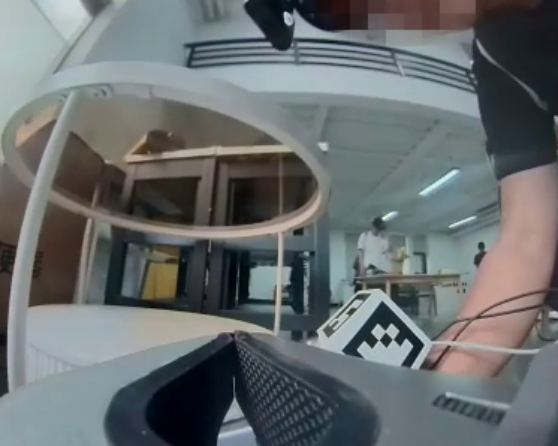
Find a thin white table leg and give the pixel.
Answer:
(32, 241)

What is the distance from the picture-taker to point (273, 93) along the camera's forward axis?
2504 mm

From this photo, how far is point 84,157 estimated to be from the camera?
1.834ft

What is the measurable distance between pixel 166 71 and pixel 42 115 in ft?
0.485

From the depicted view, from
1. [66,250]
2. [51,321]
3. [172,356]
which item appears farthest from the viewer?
[66,250]

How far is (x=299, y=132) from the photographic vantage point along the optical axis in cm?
24.1

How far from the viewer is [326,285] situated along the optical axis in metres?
0.733

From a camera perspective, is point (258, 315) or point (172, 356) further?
point (258, 315)

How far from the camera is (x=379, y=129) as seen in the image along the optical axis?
3390 mm

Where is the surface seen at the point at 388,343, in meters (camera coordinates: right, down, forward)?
(0.085, 0.089, 0.158)

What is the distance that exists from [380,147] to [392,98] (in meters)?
1.318

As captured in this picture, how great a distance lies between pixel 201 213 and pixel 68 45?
6.651 ft

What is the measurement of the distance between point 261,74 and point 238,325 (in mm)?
2920

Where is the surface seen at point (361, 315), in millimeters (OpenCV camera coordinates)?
(65, 69, 168)

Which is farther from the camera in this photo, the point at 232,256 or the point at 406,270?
the point at 406,270

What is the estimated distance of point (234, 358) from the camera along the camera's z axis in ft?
0.324

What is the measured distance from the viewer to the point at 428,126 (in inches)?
126.75

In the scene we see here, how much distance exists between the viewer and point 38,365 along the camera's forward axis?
12.4 centimetres
